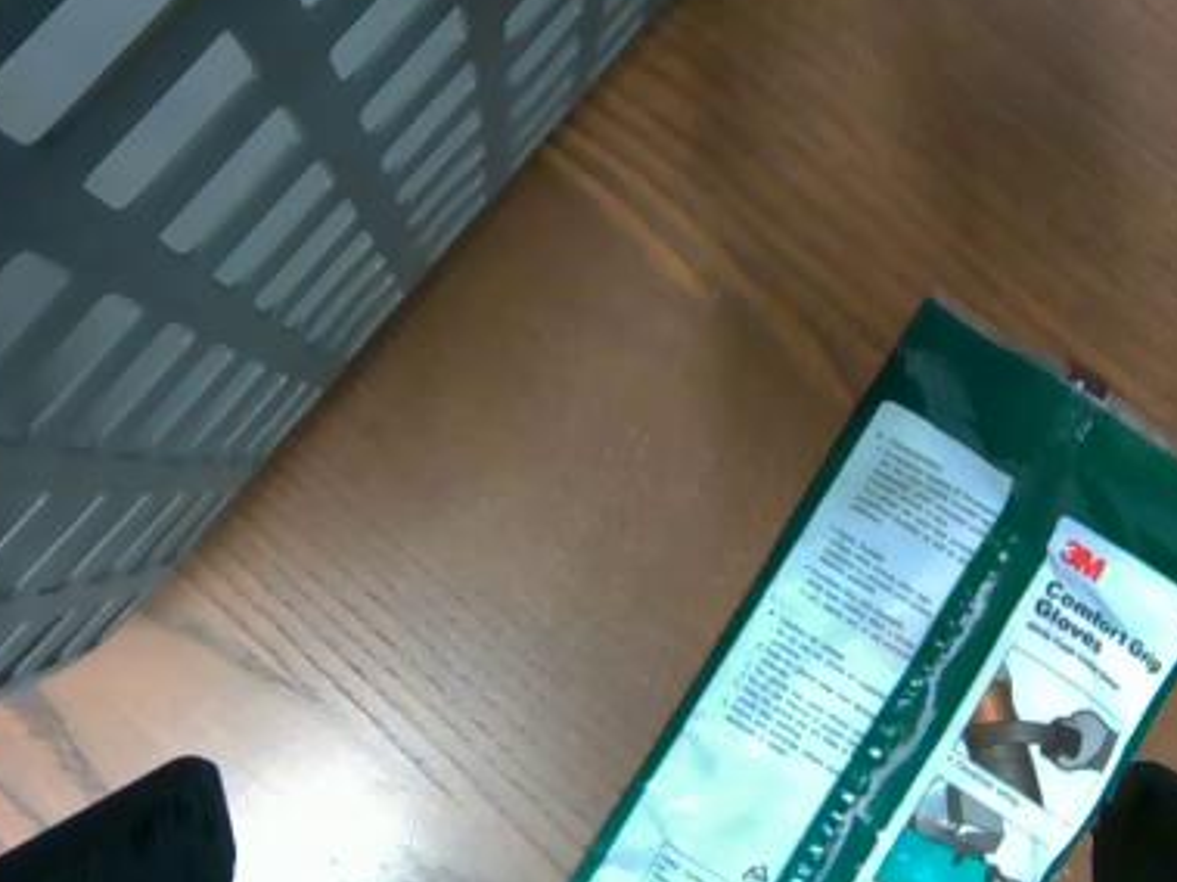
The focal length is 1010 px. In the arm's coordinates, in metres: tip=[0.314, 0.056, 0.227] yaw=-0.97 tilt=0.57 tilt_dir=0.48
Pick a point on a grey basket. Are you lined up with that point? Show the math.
Grey basket: at (17, 309)
Spot straight below the gripper: (594, 645)
Error right in the image ≈ -0.078 m
Error up in the image ≈ 0.055 m
Image right, in the arm's axes = (cos(yaw), sin(yaw)) = (cos(-0.97), sin(-0.97)) = (0.565, -0.825)
Image up, in the arm's axes = (-sin(yaw), cos(yaw)) = (0.825, 0.565)
Move = error right × image right + error up × image up = -0.078 × (0.565, -0.825) + 0.055 × (0.825, 0.565) = (0.001, 0.095) m
Target = tip + move = (0.314, 0.056) + (0.001, 0.095) = (0.315, 0.151) m
Distance to move = √(0.001² + 0.095²) = 0.095 m
Lined up (within 0.02 m)? 0.095 ≥ 0.02, so no
